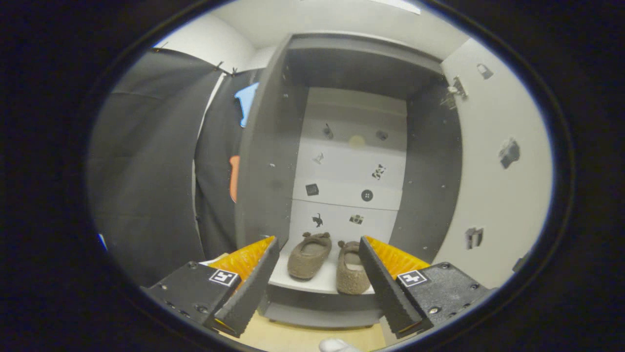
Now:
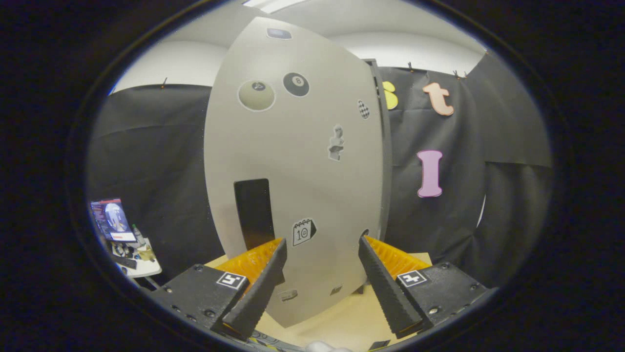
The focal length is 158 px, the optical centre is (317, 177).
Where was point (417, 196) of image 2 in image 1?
hidden
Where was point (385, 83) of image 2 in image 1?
hidden
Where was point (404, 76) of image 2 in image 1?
hidden
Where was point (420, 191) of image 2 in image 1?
hidden
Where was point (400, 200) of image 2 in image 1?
hidden
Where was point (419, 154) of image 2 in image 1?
hidden
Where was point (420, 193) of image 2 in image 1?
hidden
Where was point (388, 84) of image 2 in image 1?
hidden
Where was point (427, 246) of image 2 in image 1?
hidden
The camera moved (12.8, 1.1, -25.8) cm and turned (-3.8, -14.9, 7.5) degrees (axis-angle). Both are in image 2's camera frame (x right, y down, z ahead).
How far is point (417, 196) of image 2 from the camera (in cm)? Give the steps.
In image 1: hidden, so can't triangulate
Estimated depth ≈ 78.2 cm
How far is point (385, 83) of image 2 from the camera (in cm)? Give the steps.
In image 1: hidden, so can't triangulate
Estimated depth ≈ 77.6 cm
